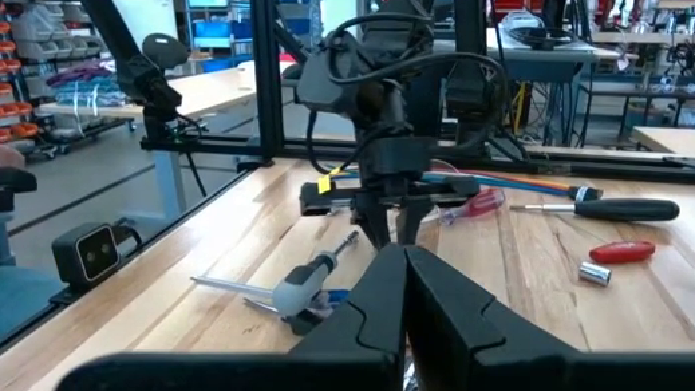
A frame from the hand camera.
Operator: Tell me: the point at [139, 198] or the point at [434, 110], which is nearer the camera?
Robot: point at [434, 110]
Operator: Tell me: the point at [50, 200] or the point at [273, 192], which is nearer the camera?
Robot: point at [273, 192]
Operator: Tell me: the point at [74, 138] or the point at [66, 190], which is nearer the camera?
Robot: point at [66, 190]
Operator: Checking: how far is the point at [572, 318] from my camera right now (feet)?
Robot: 1.2
